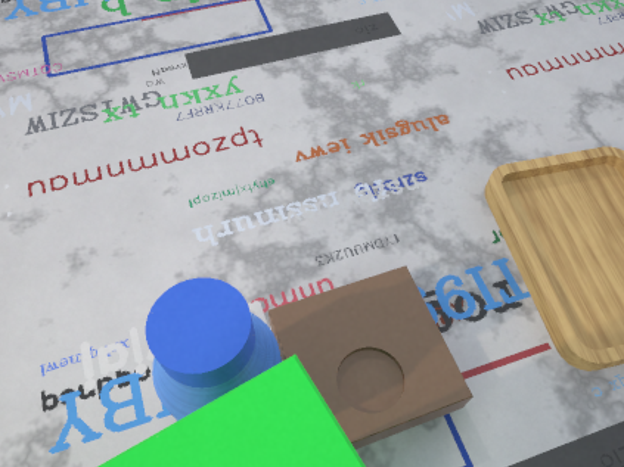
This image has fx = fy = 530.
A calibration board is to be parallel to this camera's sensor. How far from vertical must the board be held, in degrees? about 57 degrees
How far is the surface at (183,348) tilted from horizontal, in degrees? about 0 degrees
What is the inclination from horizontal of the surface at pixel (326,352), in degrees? about 0 degrees
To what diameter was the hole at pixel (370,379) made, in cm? about 3 cm
